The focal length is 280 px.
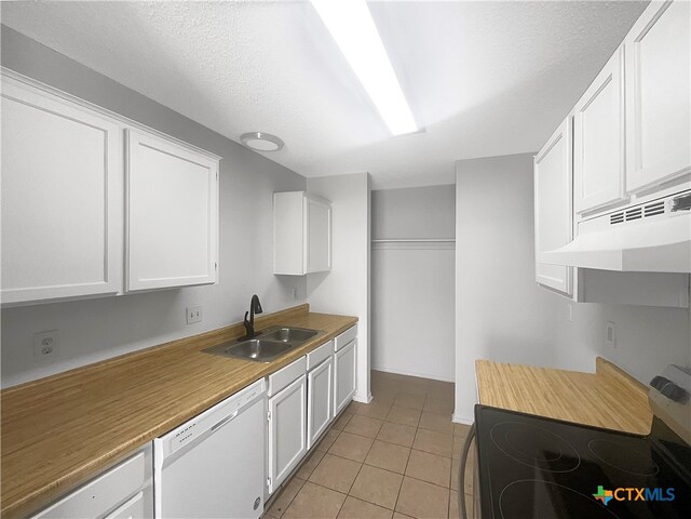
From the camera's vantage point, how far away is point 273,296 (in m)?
2.68

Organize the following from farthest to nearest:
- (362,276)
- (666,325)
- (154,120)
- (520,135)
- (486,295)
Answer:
(362,276)
(486,295)
(520,135)
(154,120)
(666,325)

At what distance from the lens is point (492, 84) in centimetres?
147

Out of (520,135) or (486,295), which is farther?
(486,295)

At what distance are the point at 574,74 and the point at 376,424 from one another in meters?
2.82

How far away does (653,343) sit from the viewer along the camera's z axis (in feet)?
4.05

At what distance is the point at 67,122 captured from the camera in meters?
1.02

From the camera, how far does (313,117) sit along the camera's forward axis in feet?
5.97

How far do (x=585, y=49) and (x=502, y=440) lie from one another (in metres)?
1.66

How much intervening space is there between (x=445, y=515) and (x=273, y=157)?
2.90 meters

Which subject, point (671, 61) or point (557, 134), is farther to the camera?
point (557, 134)

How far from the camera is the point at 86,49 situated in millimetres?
1236

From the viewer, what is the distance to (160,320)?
65.6 inches

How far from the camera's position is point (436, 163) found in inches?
107

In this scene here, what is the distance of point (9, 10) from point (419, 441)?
3312mm

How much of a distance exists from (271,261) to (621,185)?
240 centimetres

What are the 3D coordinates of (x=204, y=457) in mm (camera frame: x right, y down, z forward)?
(-601, 845, 1187)

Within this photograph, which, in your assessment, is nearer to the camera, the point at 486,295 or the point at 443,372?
the point at 486,295

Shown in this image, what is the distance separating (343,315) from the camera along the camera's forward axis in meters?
3.04

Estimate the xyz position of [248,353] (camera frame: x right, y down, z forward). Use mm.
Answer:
(-728, 704, 2098)

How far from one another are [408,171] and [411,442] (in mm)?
2531

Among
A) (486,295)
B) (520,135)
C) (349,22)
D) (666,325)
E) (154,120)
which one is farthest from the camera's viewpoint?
(486,295)

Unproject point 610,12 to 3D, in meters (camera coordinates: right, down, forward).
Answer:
(0.98, -0.91, 1.03)
